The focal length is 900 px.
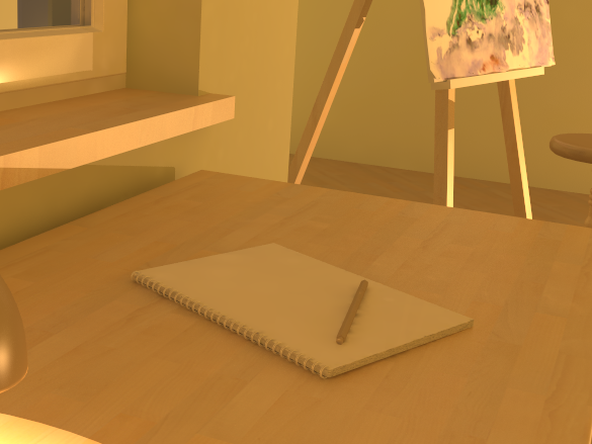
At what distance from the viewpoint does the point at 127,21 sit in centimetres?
153

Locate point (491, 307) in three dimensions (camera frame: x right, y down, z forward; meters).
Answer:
(0.21, 0.09, 0.98)

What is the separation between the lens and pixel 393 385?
0.78 m

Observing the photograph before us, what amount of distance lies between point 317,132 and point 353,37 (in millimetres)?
433

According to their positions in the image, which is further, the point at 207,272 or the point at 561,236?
the point at 561,236

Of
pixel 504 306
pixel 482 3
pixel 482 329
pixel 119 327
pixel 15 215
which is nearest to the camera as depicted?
pixel 119 327

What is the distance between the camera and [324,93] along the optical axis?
3.64 metres

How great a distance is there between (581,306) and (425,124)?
4.02 meters

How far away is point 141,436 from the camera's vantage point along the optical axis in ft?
2.20

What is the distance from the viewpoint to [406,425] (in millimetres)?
717

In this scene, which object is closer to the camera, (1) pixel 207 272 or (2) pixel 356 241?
(1) pixel 207 272

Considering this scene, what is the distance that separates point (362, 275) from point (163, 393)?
0.37 metres

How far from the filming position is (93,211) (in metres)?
1.29

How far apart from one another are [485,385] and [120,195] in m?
0.73

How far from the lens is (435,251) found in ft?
3.82

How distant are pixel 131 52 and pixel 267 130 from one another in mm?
394

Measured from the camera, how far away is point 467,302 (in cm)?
99

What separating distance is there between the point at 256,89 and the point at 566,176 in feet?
10.9

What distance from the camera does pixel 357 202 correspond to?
54.2 inches

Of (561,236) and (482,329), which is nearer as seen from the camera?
(482,329)

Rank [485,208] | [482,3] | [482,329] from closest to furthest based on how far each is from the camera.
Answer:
[482,329]
[482,3]
[485,208]

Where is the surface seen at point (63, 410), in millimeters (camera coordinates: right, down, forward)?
(-181, 146, 700)

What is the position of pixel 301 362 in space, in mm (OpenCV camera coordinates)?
(4, 124, 805)
